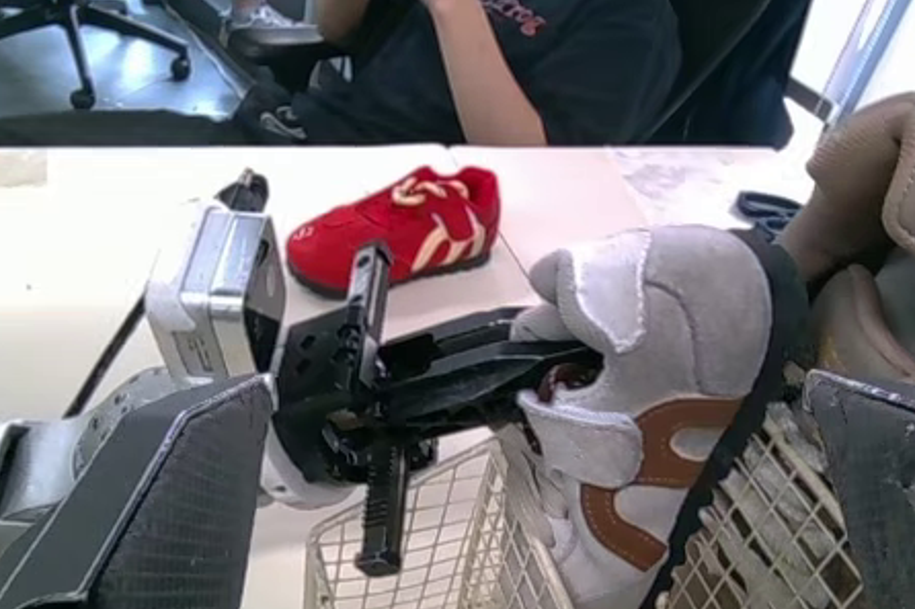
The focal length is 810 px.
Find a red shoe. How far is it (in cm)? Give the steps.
Position in the image: (438, 222)
Edges: (385, 190), (405, 282)
Apparent size = sqrt((405 - 385)**2 + (282 - 190)**2) = 94 px
Real size ~ 6.9 cm
Distance = focal length * real size / apparent size = 810 * 6.9 / 94 = 59.5 cm
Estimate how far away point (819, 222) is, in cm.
22.9
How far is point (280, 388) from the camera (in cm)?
25.2
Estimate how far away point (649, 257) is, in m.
0.198
